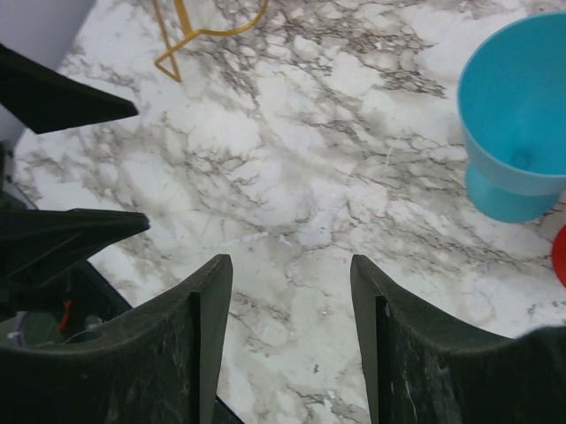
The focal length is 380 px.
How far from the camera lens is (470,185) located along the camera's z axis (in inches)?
12.91

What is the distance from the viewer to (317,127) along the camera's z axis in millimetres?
406

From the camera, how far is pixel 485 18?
13.73 inches

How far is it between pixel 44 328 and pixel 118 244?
0.163 metres

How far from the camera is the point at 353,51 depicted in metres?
0.402

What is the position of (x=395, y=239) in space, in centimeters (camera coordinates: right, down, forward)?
(10.5, 2.6, 35.2)

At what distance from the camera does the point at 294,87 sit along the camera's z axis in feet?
1.398

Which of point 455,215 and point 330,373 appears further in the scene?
point 330,373

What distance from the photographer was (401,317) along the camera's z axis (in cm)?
8.3

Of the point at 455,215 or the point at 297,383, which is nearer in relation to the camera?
the point at 455,215

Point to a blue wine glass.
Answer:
(562, 96)

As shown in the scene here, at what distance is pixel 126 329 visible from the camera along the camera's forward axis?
8.0cm

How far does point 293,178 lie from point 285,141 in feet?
0.144

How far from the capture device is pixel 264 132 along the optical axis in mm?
434

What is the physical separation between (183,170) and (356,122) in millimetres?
219

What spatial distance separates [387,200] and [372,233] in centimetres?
3.5

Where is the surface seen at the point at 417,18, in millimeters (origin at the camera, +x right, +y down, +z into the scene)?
(136, -195, 377)

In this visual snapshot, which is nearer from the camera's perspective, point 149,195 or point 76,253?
point 76,253
